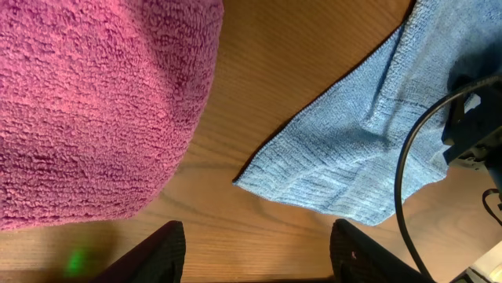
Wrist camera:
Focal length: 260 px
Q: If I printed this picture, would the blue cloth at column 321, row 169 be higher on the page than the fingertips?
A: Yes.
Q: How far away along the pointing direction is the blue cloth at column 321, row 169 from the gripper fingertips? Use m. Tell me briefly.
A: Roughly 0.18 m.
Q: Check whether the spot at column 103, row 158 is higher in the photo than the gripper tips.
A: Yes.
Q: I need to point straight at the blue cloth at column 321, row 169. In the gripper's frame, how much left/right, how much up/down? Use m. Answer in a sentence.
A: It's 0.08 m to the right and 0.08 m down.
